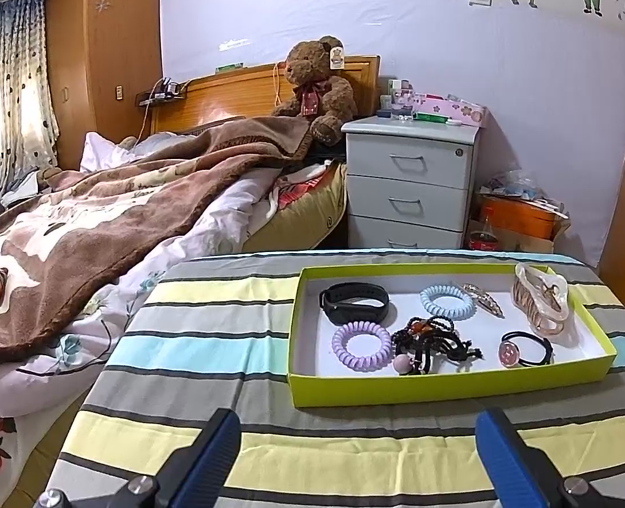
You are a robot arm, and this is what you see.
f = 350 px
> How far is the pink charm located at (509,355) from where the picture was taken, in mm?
249
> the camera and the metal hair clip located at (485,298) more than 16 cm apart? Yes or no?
Yes.
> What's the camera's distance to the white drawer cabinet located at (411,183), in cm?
104.2
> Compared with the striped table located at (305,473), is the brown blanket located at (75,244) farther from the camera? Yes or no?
Yes.
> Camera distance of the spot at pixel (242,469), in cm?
19.7
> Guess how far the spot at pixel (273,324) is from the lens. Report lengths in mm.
331
